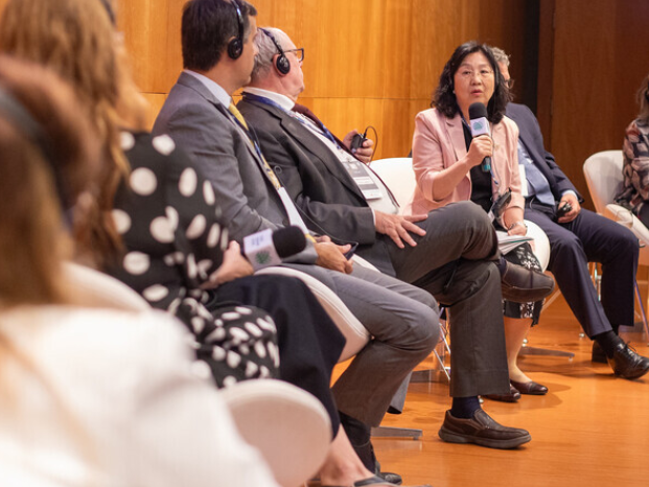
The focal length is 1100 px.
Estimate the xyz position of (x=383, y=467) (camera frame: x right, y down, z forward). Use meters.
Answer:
(0.19, 0.72, 3.56)

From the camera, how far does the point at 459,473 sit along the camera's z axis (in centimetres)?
350

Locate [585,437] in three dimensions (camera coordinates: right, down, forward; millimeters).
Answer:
(940, 698, 4003)

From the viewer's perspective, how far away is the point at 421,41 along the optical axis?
7596 mm

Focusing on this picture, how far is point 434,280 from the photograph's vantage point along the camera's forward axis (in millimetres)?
3801

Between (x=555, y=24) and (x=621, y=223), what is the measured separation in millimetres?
4554

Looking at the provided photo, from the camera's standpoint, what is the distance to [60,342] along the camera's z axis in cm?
91

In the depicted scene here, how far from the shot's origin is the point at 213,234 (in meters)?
2.10

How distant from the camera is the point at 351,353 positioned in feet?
9.84

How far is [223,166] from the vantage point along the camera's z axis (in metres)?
2.96

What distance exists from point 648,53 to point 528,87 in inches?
44.1

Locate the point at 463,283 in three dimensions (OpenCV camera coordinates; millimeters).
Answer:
(478, 138, 3803)

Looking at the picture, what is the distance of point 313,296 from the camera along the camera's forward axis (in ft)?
8.38

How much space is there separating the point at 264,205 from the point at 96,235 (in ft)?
4.29

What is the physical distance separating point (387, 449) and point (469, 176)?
50.4 inches

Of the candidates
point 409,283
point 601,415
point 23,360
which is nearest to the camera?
point 23,360

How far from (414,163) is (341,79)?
5.49 ft

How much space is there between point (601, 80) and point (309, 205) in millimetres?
6971

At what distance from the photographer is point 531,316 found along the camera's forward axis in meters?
4.73

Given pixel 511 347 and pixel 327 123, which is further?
pixel 327 123

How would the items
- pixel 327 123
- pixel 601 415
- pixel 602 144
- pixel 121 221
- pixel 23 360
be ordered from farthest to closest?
pixel 602 144
pixel 327 123
pixel 601 415
pixel 121 221
pixel 23 360

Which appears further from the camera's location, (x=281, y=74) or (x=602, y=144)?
(x=602, y=144)

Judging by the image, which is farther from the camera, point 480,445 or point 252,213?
point 480,445
